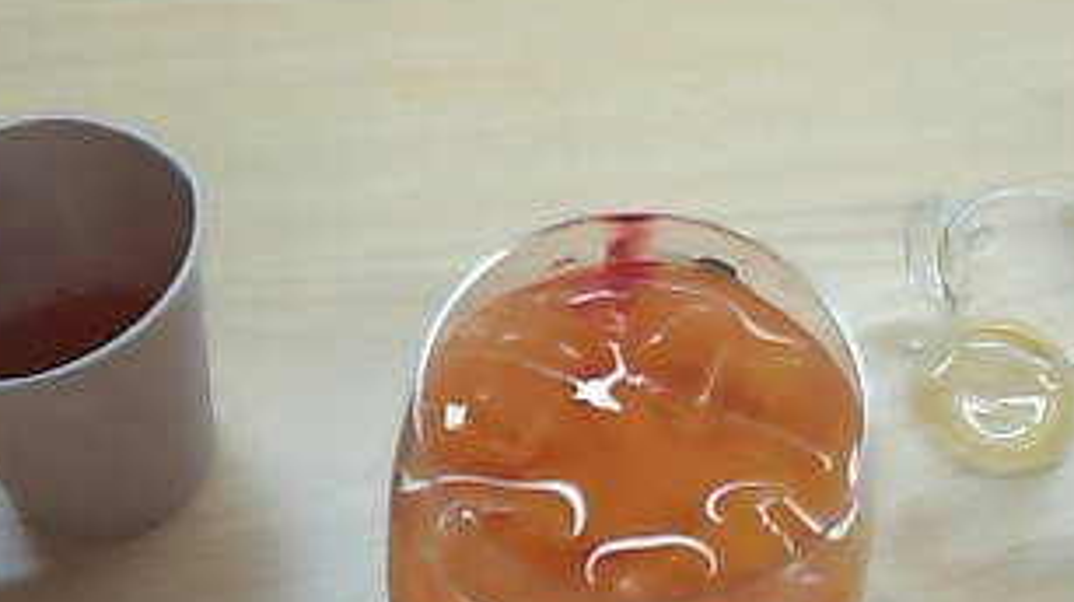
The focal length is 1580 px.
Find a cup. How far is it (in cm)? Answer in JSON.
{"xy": [61, 393], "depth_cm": 34.5}
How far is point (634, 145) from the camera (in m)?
0.514
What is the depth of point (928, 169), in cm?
51.8
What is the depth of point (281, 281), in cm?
46.9
